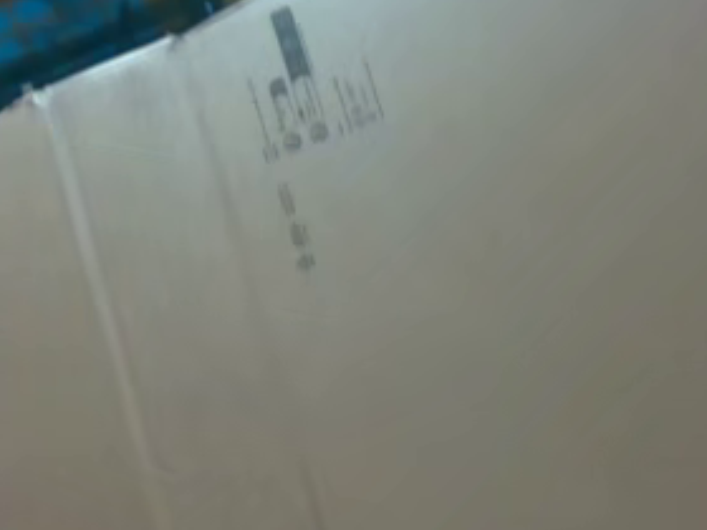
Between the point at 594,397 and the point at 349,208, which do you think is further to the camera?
the point at 349,208

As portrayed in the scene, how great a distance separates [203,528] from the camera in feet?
2.25

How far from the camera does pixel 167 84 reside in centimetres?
73.6

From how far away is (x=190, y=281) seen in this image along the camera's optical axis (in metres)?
0.71

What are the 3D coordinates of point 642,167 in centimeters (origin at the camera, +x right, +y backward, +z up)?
(22.1, -63.4, 7.5)

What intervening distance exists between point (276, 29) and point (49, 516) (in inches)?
18.83

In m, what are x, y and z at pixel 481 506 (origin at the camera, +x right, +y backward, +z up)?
(0.099, -0.637, -0.187)

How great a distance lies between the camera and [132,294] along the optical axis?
72.4cm

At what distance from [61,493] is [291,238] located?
0.31 metres

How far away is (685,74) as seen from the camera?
634 mm

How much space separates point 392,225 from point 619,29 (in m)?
0.24

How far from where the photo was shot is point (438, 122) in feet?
2.21

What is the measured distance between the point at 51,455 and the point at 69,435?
1.00 inches

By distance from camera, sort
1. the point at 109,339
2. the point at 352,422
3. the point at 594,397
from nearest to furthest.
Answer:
the point at 594,397
the point at 352,422
the point at 109,339

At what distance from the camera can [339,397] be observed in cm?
67.2

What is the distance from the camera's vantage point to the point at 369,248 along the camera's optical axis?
0.68m

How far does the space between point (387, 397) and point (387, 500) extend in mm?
82

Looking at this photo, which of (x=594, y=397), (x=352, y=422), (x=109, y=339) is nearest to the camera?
(x=594, y=397)

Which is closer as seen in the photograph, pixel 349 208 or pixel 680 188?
pixel 680 188

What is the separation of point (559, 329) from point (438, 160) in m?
0.17

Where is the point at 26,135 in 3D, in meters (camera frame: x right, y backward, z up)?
(-0.311, -0.767, 0.123)

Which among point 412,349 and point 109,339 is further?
point 109,339

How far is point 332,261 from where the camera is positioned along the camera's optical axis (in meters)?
0.69
